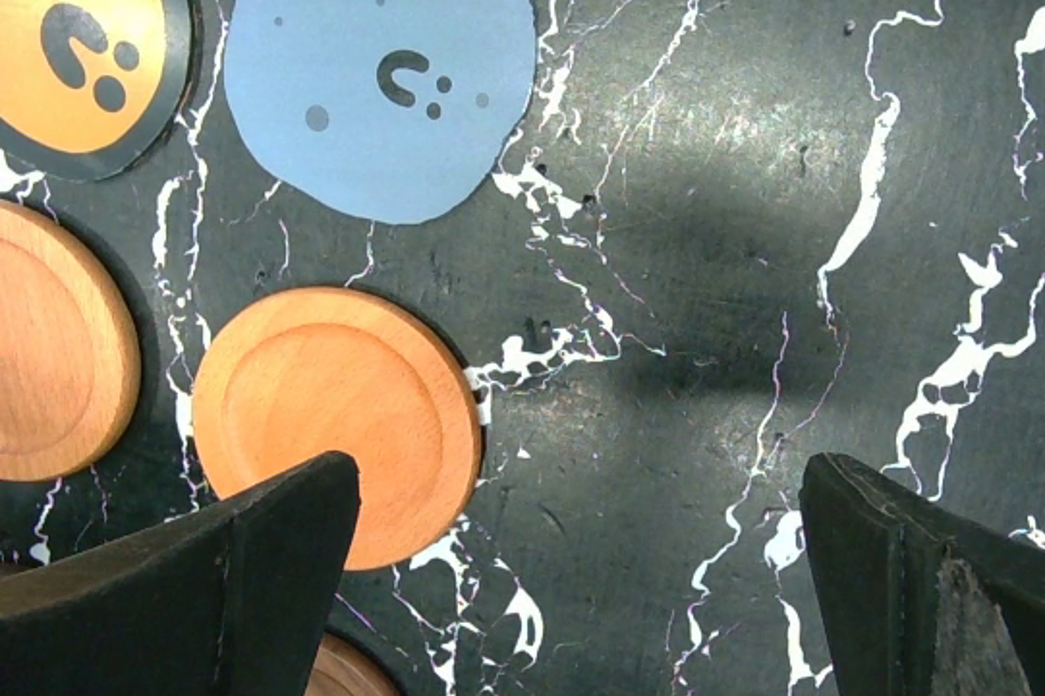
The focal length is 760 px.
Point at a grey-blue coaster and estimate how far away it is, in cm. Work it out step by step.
Position in the image: (379, 58)
Edges: (230, 27), (530, 93)
Size in the image = √((530 - 230)² + (93 - 27)²) = 307 px
Physical size ≈ 8.6 cm
Distance from the camera = focal length · physical size / size in the image = 760 · 8.6 / 307 = 21.3 cm
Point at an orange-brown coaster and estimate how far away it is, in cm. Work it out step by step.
Position in the image: (315, 372)
Edges: (213, 346), (469, 494)
Size in the image = √((469 - 213)² + (494 - 346)²) = 296 px
Physical size ≈ 8.8 cm
Distance from the camera = focal length · physical size / size in the image = 760 · 8.8 / 296 = 22.6 cm
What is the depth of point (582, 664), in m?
0.250
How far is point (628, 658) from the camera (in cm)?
24.7
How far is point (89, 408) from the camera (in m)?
0.233
